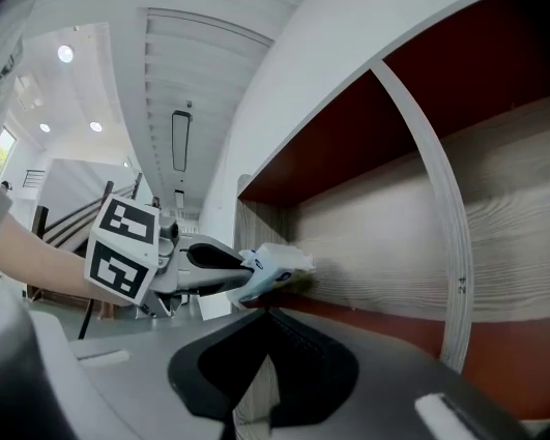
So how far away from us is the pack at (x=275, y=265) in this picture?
Roughly 7.2 inches.
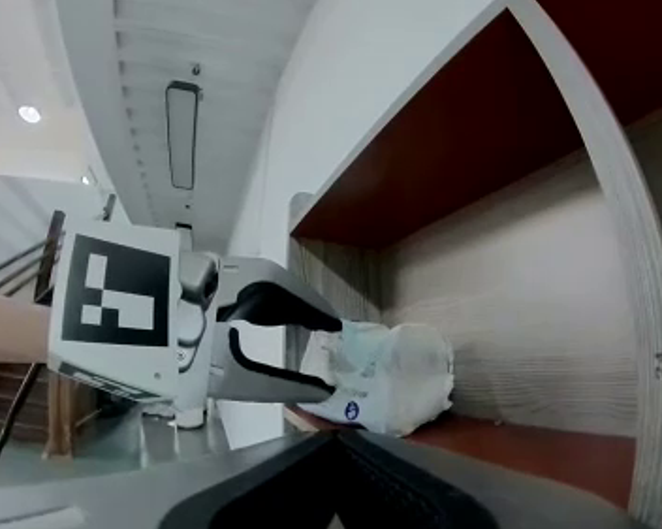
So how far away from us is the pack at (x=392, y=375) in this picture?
Roughly 7.3 inches.
